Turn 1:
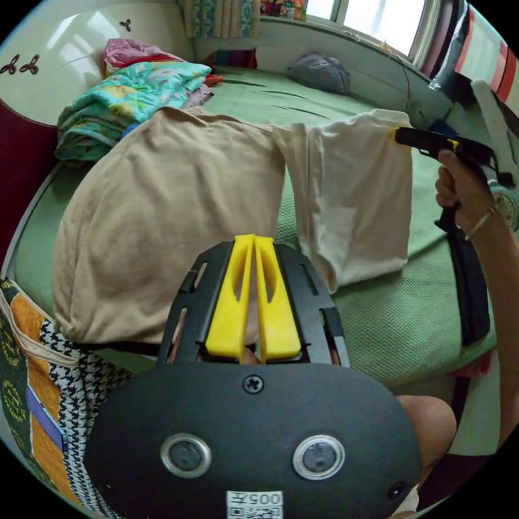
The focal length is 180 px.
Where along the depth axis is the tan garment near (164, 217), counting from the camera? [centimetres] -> 17.8cm
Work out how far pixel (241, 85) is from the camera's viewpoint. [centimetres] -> 67.7cm
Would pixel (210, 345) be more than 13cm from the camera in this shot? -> no
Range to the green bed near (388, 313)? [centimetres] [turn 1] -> 29.6cm
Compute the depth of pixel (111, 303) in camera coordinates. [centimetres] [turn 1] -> 14.8cm
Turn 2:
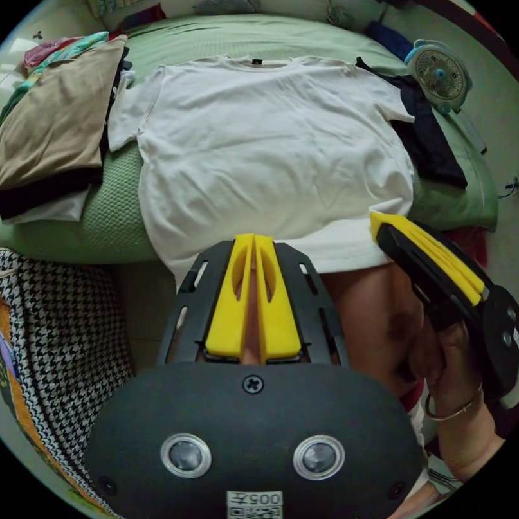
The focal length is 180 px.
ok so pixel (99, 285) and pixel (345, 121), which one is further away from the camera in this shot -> pixel (99, 285)
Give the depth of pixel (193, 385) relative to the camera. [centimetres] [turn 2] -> 4.7cm
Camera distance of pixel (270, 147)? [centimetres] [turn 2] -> 23.0cm
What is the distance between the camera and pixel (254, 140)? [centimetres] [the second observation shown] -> 23.1cm
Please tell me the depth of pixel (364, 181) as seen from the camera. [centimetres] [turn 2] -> 23.7cm
